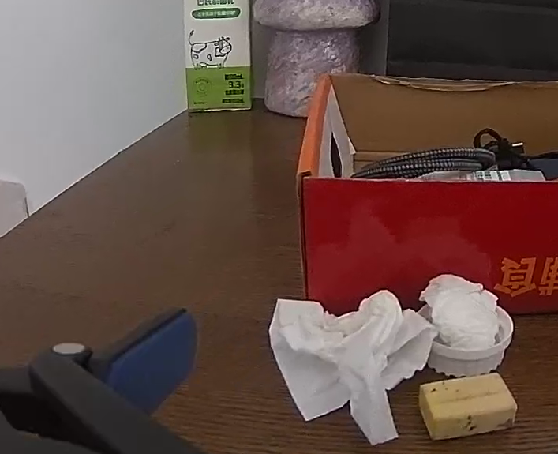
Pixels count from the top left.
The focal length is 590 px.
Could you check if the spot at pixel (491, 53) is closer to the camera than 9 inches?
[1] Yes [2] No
2
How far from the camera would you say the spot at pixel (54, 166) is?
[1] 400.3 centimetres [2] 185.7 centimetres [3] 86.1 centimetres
3
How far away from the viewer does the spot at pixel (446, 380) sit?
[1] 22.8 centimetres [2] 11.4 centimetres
1
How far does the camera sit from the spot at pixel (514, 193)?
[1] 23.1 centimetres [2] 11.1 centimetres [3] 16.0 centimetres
1
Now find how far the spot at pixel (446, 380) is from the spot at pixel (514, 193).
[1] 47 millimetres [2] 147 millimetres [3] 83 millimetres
3
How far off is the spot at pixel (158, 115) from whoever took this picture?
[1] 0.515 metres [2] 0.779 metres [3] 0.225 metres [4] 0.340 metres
2
